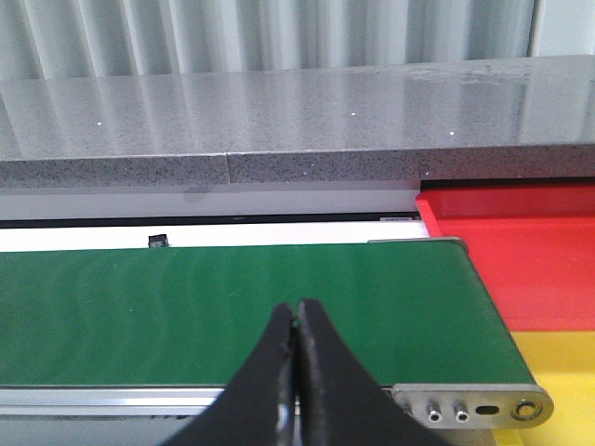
Input: Looking at the image, how far left or right of the fingertips is the red tray @ (522,251)?
Output: Right: 22.6 cm.
Input: Does the robot need to move its hand up or down, as its camera sees things, to point at the yellow tray @ (562,373)?
Output: Down.
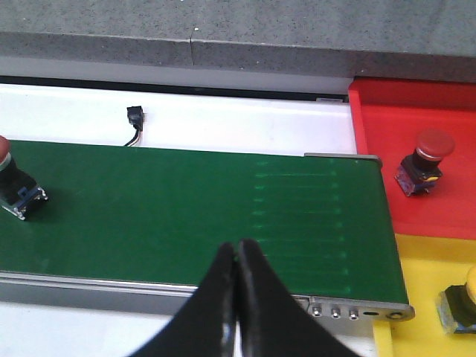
Input: Looking at the image, how far left or right of the fingertips is the red button @ (425,163)?
Output: Right: 19.6 cm.
Input: Does the robot need to move its hand up or down, as its camera sees things, to point at the yellow button @ (461,301)?
Output: Down.
